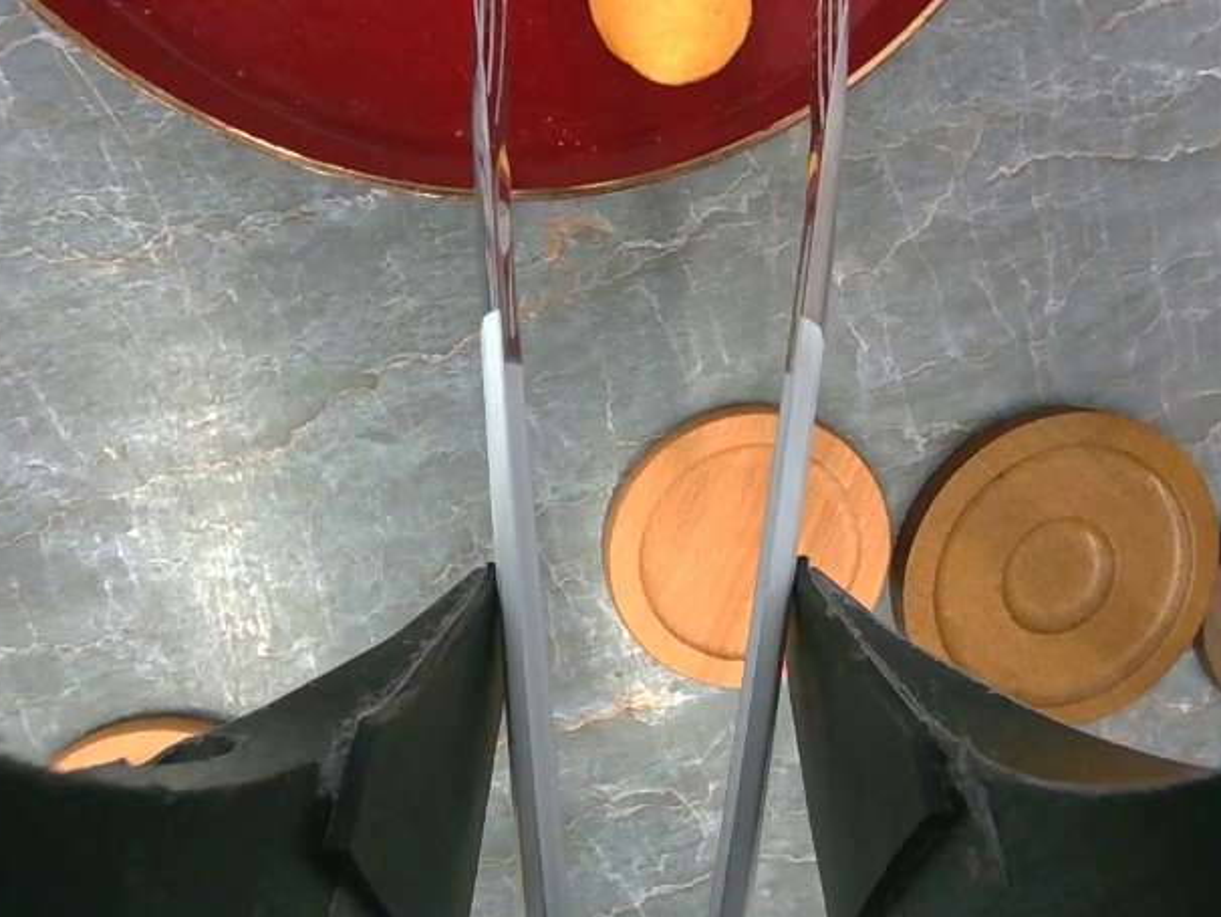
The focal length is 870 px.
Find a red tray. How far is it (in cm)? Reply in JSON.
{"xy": [331, 79], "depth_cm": 22.4}
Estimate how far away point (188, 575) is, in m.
0.255
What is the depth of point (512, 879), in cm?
29.3
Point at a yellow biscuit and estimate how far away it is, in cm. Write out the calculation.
Location: (651, 41)
Edge pixels: (605, 43), (740, 43)
Size in the image = 740 - 605 = 135 px
Physical size ≈ 3.6 cm
Distance = focal length * physical size / size in the image = 870 * 3.6 / 135 = 23.2 cm
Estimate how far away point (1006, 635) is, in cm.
28.6
